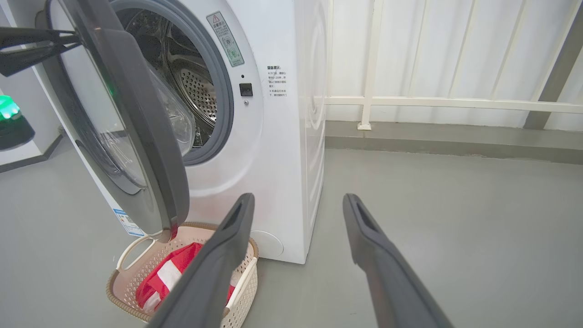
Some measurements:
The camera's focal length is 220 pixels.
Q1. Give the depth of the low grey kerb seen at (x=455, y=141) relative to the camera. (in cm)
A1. It's roughly 109.3 cm from the lens.

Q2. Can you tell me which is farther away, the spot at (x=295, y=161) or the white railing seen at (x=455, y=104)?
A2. I think the white railing seen at (x=455, y=104).

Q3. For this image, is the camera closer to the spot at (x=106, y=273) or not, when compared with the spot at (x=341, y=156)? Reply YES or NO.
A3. YES

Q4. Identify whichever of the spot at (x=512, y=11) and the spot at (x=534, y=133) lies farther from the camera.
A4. the spot at (x=534, y=133)

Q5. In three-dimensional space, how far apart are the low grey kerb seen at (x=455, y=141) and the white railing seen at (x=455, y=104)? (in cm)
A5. My estimate is 18.5 cm.

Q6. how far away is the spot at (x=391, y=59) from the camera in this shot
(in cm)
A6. The camera is 110.1 cm from the spot at (x=391, y=59).

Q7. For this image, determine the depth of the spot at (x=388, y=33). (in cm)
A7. It's about 104.8 cm away.

